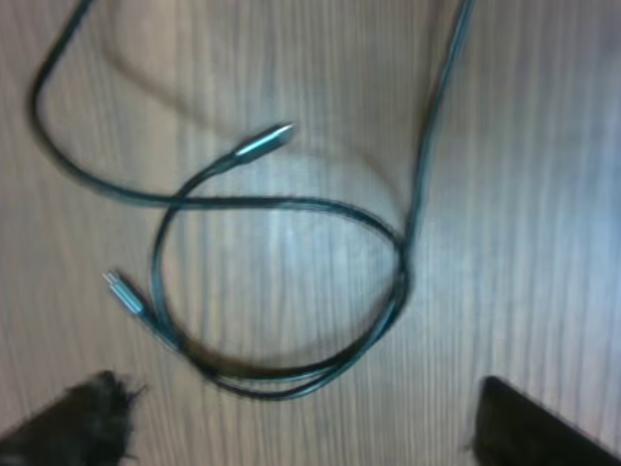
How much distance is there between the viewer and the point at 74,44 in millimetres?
233

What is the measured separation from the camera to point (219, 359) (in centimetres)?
27.4

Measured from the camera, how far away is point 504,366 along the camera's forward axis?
250 millimetres

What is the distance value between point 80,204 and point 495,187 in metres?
0.219

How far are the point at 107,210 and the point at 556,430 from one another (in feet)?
0.794

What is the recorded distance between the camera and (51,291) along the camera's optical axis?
0.277 meters

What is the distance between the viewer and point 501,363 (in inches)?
9.83

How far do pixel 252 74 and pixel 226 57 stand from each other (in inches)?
0.59

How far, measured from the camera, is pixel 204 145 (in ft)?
0.783

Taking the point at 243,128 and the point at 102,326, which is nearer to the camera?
the point at 243,128

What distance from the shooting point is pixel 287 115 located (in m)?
0.229

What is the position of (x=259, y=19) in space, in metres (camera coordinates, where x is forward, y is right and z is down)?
(0.218, -0.024, -0.100)

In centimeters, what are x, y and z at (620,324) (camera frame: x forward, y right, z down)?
(23.5, 15.5, 4.6)

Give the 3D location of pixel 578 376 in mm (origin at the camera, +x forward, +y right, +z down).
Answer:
(246, 140, 75)

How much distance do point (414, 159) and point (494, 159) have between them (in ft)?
0.121

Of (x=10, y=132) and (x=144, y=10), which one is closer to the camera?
(x=144, y=10)

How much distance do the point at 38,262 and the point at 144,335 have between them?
0.075m

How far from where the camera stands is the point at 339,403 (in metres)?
0.271

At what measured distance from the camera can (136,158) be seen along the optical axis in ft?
0.807

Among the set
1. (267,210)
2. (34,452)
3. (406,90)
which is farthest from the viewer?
(267,210)

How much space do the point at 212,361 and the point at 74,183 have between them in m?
0.126

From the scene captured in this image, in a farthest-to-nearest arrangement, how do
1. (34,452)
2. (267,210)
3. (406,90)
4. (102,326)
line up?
(102,326) > (267,210) > (406,90) > (34,452)

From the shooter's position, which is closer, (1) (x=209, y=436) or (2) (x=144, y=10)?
(2) (x=144, y=10)
